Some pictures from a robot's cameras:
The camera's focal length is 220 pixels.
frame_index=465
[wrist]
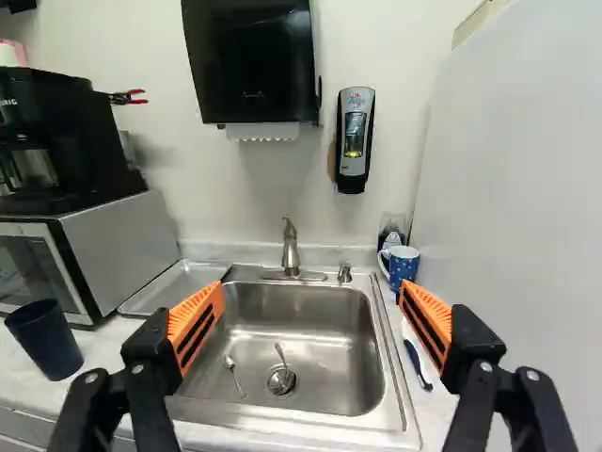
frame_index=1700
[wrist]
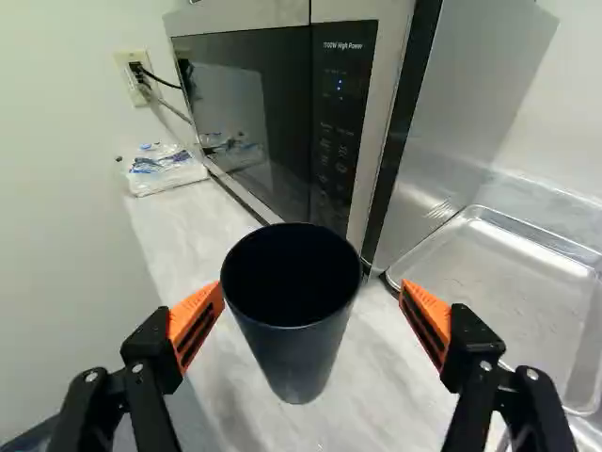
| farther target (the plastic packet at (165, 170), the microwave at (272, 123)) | The plastic packet. |
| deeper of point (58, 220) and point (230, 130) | Point (58, 220). |
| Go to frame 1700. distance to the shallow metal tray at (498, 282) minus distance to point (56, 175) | -0.174 m. |
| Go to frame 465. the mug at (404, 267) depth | 0.698 m. |
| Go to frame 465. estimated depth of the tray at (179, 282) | 0.827 m. |
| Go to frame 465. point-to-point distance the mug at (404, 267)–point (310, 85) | 0.564 m. |
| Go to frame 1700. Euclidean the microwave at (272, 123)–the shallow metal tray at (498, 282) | 0.401 m. |
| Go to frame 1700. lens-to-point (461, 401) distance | 0.090 m. |
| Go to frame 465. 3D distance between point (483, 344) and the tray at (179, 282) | 0.922 m. |
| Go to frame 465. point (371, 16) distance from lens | 0.612 m. |
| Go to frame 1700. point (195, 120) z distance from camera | 0.498 m. |
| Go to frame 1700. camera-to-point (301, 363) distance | 0.147 m. |
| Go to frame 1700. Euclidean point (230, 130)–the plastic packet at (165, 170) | 0.277 m. |
